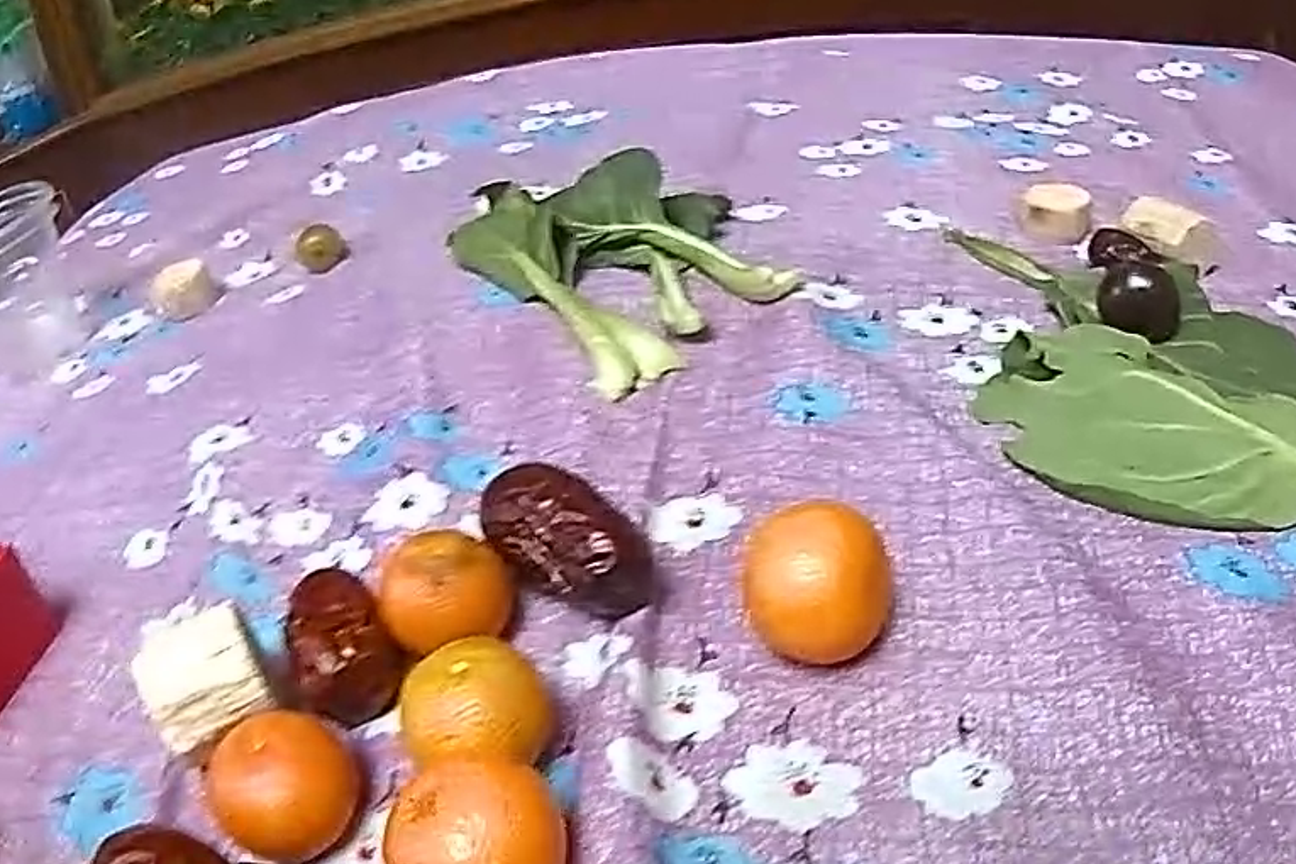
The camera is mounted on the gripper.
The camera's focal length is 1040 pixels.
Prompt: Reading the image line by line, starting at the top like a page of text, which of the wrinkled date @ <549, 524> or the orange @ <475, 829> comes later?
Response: the orange

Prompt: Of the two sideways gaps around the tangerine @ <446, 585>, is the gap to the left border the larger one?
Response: no

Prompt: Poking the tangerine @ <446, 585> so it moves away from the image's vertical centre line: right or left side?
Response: right

